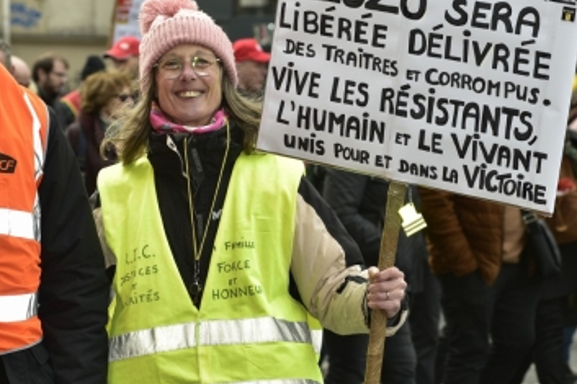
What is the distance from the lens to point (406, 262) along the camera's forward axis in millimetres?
7223

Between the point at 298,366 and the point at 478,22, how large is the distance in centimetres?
102

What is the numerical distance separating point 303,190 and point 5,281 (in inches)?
36.1

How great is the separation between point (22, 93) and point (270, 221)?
2.40 ft

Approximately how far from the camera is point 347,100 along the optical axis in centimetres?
446

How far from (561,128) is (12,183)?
147 cm

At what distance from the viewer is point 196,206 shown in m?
4.40

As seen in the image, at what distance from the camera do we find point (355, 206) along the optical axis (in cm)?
710

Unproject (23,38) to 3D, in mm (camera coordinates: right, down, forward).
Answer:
(-5671, -3291, 35347)

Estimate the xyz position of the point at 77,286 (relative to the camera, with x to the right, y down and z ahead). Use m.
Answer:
(-0.52, 0.23, 4.08)

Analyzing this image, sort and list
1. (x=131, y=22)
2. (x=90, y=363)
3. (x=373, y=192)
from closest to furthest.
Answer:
(x=90, y=363)
(x=373, y=192)
(x=131, y=22)

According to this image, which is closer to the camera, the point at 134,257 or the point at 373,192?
the point at 134,257

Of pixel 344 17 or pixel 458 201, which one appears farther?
pixel 458 201

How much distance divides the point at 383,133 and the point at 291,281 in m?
0.47

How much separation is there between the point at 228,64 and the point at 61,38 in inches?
1255

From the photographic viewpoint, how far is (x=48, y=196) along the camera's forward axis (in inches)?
162

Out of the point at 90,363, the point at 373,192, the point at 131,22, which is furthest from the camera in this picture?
the point at 131,22

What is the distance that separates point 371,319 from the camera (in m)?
4.29

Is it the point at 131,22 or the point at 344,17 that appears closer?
the point at 344,17

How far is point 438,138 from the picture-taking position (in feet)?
14.5

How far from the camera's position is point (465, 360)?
759 cm

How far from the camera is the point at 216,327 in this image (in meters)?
4.29

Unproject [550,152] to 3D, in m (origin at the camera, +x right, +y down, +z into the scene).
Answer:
(0.69, -0.10, 4.41)
